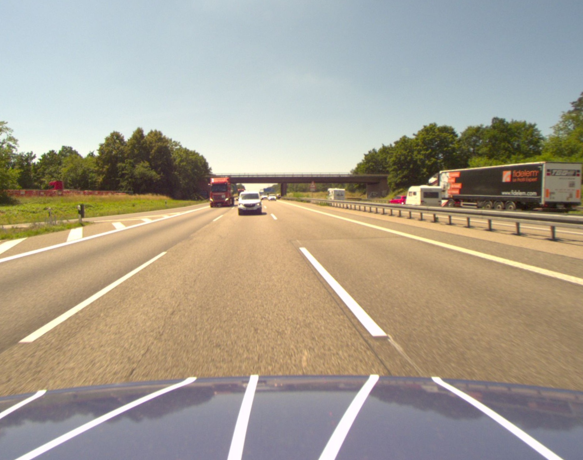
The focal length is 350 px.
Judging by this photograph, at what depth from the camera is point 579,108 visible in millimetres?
54328

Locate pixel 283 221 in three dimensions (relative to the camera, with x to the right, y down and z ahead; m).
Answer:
(-0.58, -0.53, 20.00)

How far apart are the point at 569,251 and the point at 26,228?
23808 mm

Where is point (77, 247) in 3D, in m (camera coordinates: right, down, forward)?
(-7.07, 0.58, 10.99)

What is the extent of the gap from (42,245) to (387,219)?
52.4 feet

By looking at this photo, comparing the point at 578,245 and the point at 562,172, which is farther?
the point at 562,172

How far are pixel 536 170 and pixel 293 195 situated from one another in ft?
180

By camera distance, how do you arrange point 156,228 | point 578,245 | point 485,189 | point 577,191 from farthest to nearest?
1. point 485,189
2. point 577,191
3. point 156,228
4. point 578,245

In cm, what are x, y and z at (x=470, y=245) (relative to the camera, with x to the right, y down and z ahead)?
(493, 37, 1065)

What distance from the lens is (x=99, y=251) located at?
10392mm

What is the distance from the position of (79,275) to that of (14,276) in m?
1.45

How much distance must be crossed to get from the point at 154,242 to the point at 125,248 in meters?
1.54

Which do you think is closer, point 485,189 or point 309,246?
point 309,246

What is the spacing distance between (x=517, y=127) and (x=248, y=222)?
82662 millimetres

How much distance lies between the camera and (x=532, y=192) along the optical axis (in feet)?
89.2

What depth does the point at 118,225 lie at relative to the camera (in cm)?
1914

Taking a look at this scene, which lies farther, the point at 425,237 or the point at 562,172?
the point at 562,172

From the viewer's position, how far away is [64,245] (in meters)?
11.7

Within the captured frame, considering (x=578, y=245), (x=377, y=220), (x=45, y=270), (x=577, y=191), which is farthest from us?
(x=577, y=191)

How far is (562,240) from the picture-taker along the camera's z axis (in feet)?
38.8

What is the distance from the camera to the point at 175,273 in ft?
24.2

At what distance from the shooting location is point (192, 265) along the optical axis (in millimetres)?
8374

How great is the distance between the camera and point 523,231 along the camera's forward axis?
14184mm
